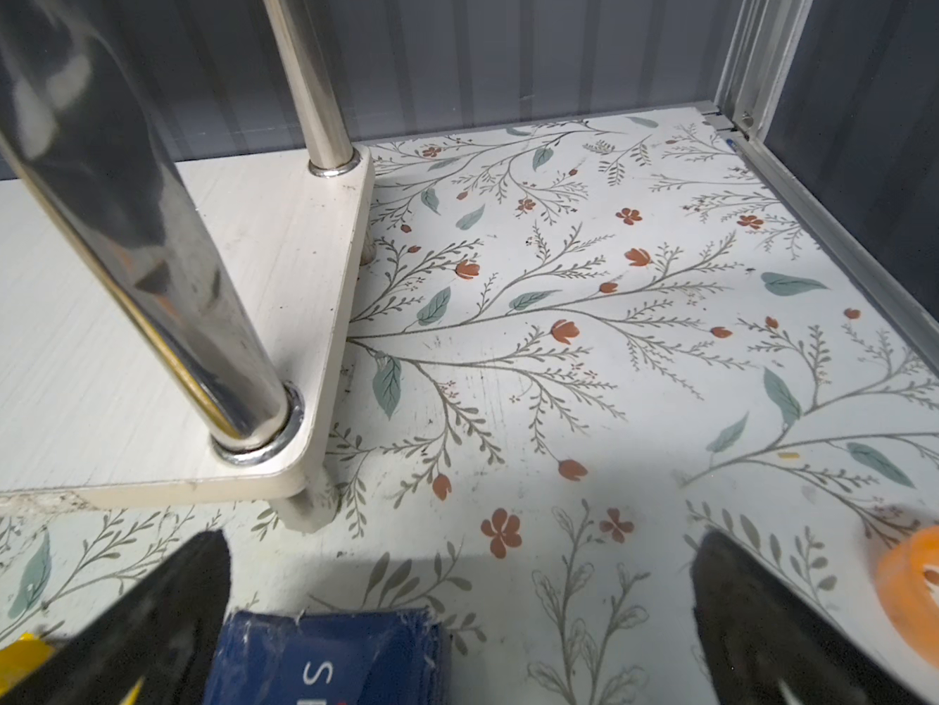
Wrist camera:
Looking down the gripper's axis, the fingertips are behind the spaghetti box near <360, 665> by 1.6 cm.
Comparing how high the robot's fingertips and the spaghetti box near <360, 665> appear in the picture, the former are higher.
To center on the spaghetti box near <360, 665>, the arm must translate left.
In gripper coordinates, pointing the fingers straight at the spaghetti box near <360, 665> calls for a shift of 2.8 cm left and 6.8 cm down.
